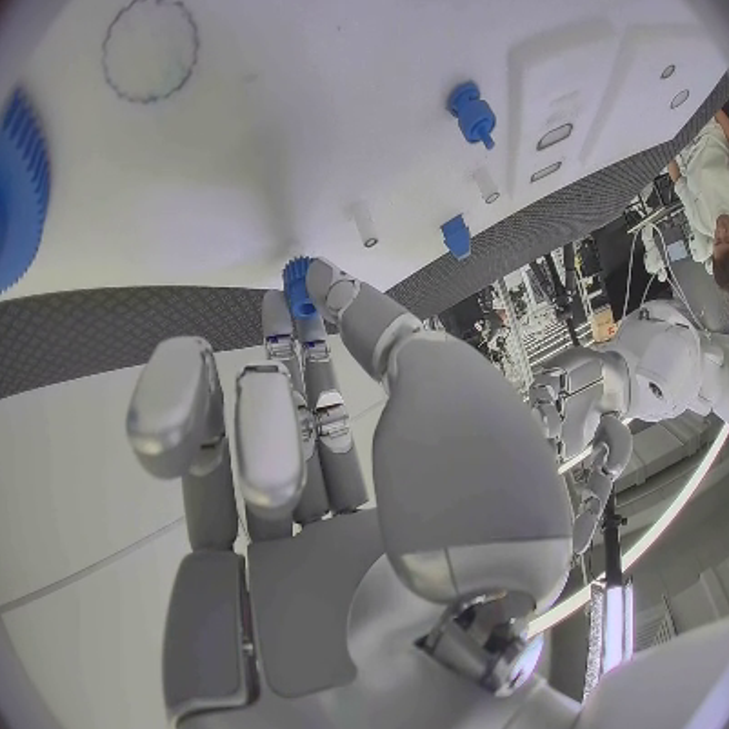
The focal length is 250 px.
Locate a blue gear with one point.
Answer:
(2,204)

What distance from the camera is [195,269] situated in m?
0.11

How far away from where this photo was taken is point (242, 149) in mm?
65

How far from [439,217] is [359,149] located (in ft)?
0.33

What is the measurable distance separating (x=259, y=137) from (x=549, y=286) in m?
0.80

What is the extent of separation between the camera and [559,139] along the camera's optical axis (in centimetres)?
9.3

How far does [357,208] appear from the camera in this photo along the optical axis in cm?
12.3

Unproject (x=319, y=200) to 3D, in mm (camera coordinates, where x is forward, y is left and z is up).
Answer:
(106, 22, 62)

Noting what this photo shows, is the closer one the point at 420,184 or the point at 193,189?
the point at 193,189

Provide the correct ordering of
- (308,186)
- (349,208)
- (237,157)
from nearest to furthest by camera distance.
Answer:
(237,157)
(308,186)
(349,208)

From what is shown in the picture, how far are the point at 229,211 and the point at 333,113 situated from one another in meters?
0.05

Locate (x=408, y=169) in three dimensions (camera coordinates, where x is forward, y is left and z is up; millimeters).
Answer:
(108, -21, 78)

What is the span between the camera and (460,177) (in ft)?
0.41

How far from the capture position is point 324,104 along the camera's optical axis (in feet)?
0.20

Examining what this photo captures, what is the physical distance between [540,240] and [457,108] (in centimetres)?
38.1

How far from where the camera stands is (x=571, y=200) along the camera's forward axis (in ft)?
0.68

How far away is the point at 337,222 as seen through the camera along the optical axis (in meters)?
0.13

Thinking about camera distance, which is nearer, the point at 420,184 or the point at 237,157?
the point at 237,157
